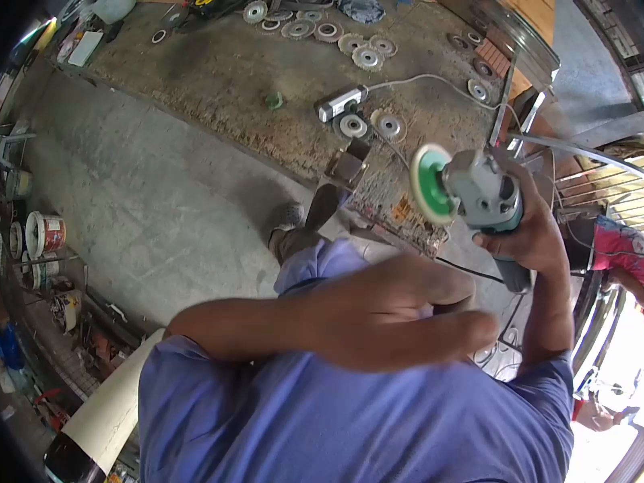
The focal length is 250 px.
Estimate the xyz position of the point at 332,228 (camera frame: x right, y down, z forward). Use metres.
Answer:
(0.057, -0.070, 1.303)

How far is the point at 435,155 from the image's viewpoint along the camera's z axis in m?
0.27

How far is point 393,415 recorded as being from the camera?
0.15 metres

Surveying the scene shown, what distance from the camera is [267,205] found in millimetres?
1239

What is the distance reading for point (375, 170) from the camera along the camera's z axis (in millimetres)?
534

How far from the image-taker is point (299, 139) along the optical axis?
0.51 meters

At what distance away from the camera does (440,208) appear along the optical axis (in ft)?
0.90

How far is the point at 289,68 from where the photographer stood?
0.49 metres

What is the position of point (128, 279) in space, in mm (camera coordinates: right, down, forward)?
(-1176, 220, 1141)

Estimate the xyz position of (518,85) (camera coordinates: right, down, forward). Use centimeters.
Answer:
(122.2, -102.0, 96.2)

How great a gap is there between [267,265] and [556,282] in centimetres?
123.9

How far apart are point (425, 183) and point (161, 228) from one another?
4.528 ft

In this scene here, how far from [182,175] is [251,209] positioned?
0.45m

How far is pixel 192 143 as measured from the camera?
1.15 meters

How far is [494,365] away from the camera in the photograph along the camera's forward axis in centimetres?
158.5
